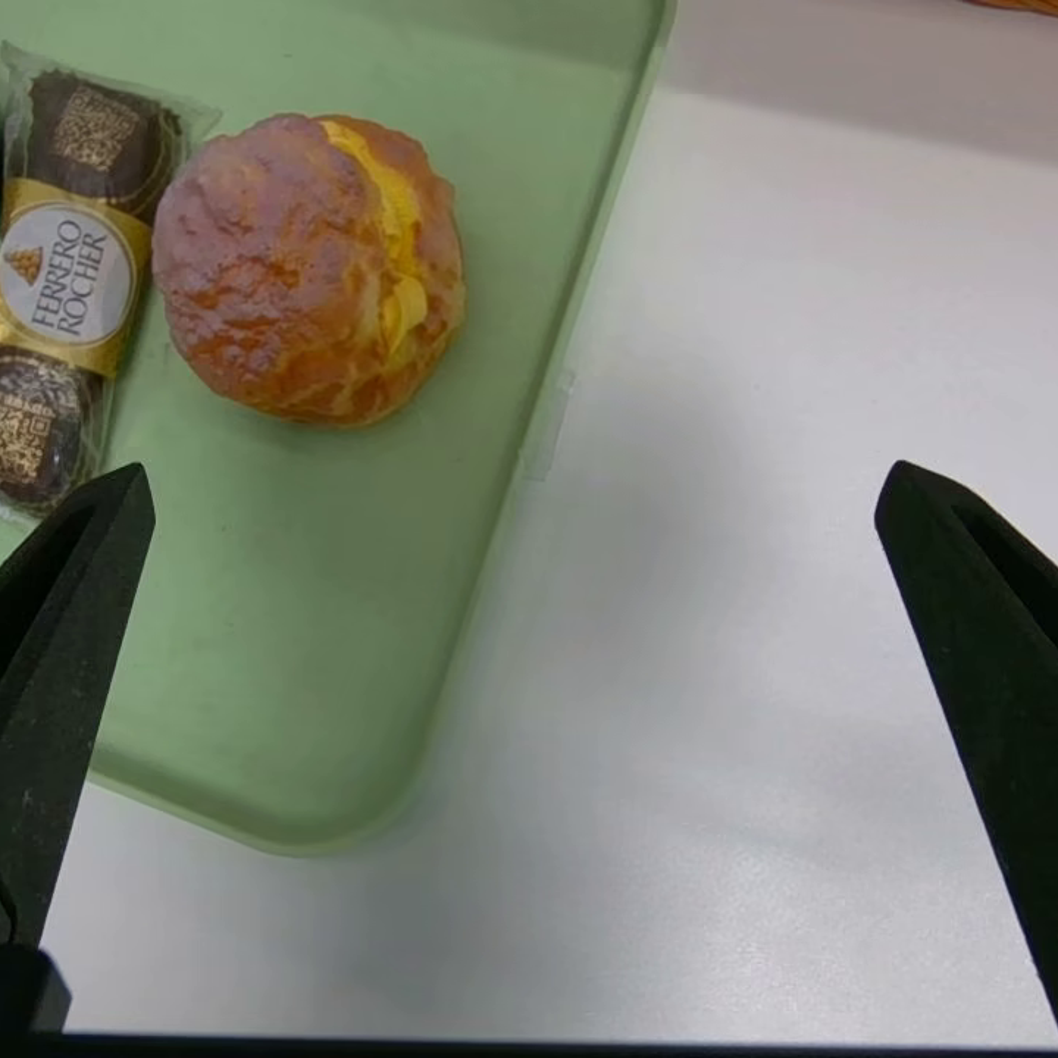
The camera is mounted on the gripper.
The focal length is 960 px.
### Is the snack located at (307, 244)'s width under 160 millimeters?
1) No 2) Yes
2

### distance from camera to the snack located at (307, 244)?
1) 207 millimeters 2) 148 millimeters 3) 105 millimeters
1

